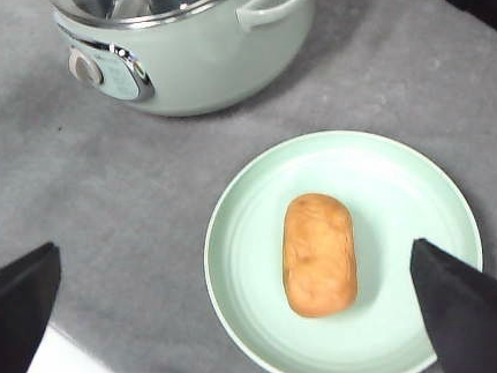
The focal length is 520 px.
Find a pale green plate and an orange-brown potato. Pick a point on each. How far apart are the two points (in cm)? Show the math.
Pale green plate: at (364, 348), depth: about 35.8 cm
Orange-brown potato: at (321, 281), depth: about 34.7 cm
Gap across the image: about 5.8 cm
Depth gap = 35.8 - 34.7 = 1.1 cm
Distance = sqrt(gap across the image^2 + depth gap^2) = sqrt(5.8^2 + 1.1^2) = 5.9 cm
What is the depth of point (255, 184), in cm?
44.2
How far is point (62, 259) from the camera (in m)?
0.464
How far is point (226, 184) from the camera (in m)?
0.469
